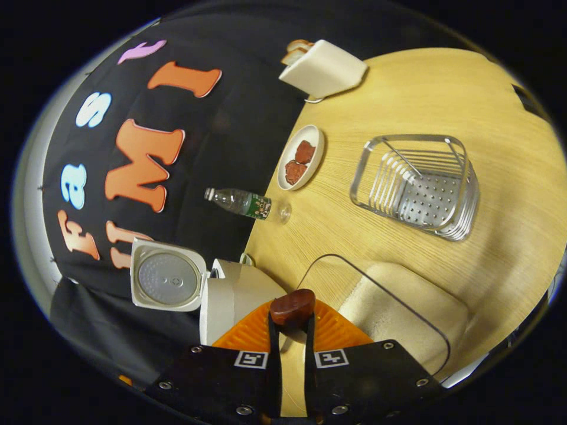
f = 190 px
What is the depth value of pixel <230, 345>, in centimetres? 7.4 cm.
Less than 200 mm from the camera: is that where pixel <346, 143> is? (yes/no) No.
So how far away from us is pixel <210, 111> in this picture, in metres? 0.591 m.
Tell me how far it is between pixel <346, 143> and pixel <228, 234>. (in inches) 25.4 in.
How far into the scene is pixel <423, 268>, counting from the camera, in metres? 0.165 m.
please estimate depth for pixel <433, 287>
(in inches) 5.4 in.
